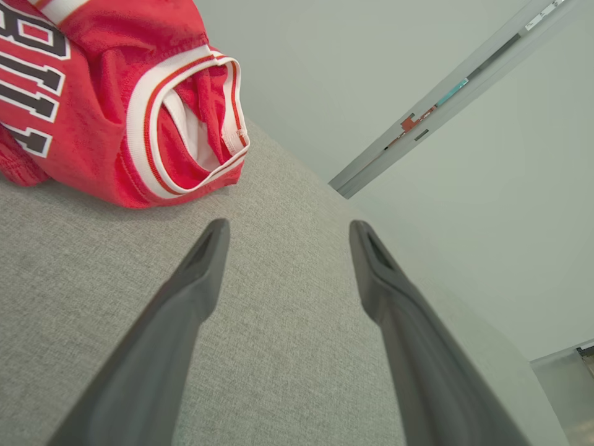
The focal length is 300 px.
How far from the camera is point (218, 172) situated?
0.238 meters

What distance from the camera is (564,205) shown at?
0.779 meters

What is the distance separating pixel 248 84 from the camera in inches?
26.42

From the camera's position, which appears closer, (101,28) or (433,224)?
(101,28)

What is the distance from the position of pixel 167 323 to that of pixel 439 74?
2.389ft

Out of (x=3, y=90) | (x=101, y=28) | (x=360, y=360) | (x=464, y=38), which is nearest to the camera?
(x=3, y=90)

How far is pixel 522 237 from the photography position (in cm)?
84.6

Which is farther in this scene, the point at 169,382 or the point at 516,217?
the point at 516,217

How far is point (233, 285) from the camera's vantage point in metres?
0.226

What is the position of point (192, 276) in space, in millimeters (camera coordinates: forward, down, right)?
(78, 14, -27)

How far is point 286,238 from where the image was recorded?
299 mm

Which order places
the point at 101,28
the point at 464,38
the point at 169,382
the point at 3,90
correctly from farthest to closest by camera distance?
the point at 464,38, the point at 101,28, the point at 3,90, the point at 169,382

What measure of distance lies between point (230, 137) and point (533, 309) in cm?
116.8

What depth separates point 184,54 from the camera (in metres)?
0.209

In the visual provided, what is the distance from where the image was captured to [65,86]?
0.492 feet

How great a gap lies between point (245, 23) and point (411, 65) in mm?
354

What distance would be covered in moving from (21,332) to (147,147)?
0.118m

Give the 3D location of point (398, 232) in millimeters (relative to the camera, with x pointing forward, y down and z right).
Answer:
(868, 26, 284)

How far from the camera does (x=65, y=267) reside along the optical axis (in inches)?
6.24

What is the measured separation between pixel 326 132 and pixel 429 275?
1.282 feet

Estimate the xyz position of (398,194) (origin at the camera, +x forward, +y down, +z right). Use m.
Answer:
(0.802, -0.074, 0.262)

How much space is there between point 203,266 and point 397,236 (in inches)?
33.67

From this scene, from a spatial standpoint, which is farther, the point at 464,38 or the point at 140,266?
the point at 464,38
